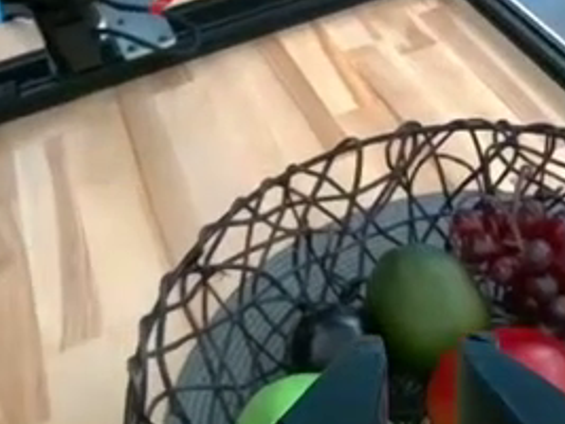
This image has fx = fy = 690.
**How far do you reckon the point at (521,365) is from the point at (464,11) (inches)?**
26

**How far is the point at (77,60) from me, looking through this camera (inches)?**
27

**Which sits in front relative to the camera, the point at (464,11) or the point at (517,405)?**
point at (517,405)

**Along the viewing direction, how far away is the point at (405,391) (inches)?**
15

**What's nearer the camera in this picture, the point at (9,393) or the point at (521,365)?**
point at (521,365)

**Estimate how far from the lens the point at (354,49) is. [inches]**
27

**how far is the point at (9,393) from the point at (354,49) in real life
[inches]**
17

